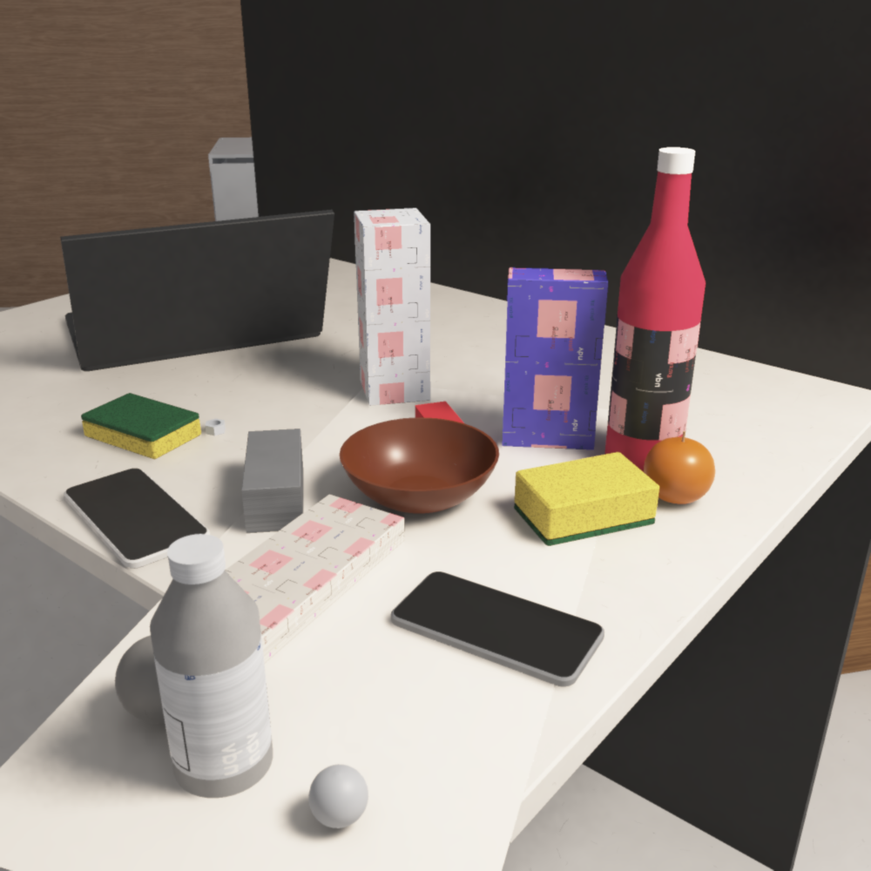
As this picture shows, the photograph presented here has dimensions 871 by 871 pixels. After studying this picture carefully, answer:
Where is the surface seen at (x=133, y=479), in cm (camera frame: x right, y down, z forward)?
(-28.6, 4.2, 88.8)

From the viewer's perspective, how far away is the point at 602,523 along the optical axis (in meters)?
0.809

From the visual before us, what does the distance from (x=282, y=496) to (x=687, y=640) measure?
0.352 meters

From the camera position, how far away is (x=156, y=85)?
3.550 m

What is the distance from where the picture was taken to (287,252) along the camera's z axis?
1.133 m

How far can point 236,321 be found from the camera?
46.61 inches

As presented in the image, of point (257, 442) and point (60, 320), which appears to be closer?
point (257, 442)

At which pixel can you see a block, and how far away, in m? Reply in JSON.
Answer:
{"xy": [273, 480], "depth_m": 0.812}

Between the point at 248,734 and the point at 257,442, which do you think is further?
the point at 257,442

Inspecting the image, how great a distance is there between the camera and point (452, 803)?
0.553 metres

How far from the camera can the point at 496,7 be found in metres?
1.237

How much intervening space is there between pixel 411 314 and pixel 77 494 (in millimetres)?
389

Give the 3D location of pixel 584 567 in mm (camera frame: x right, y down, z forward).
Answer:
(122, 109, 772)

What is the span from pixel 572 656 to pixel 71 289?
71.6cm

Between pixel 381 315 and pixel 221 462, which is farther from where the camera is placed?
pixel 381 315

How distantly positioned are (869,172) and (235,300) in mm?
742

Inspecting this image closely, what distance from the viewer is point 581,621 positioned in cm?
69.4

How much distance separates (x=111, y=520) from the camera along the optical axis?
0.822 metres
